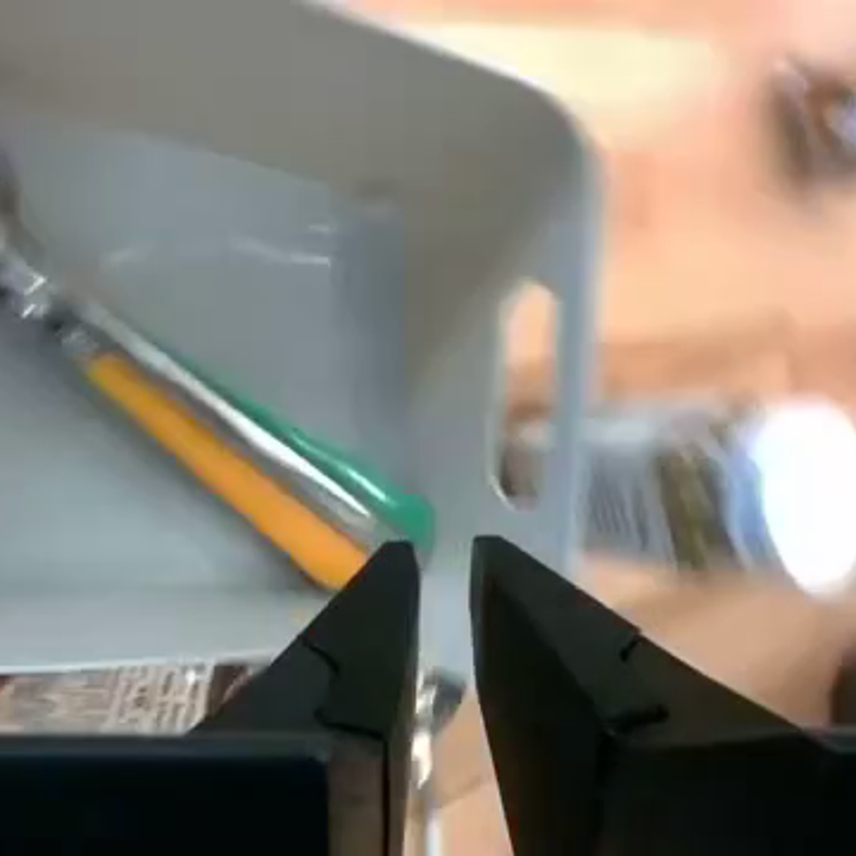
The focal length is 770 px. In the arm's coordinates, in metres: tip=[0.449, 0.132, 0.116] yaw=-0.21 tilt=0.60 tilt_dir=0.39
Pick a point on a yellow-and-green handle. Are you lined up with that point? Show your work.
Yellow-and-green handle: pixel (177, 429)
Going straight down, the gripper lands at: (219, 500)
Offset right in the image: about -0.011 m
Offset up in the image: about 0.018 m
Image right, in the arm's axes = (cos(yaw), sin(yaw)) = (cos(-0.21), sin(-0.21)) = (0.978, -0.208)
Image up, in the arm's axes = (-sin(yaw), cos(yaw)) = (0.208, 0.978)
Move = offset right * image right + offset up * image up = -0.011 * (0.978, -0.208) + 0.018 * (0.208, 0.978) = (-0.007, 0.020) m
Goal = tip + move = (0.449, 0.132) + (-0.007, 0.020) = (0.442, 0.152) m
Distance to move = sqrt((-0.007)^2 + 0.020^2) = 0.021 m
Lined up (within 0.02 m)? 0.021 >= 0.02, so no
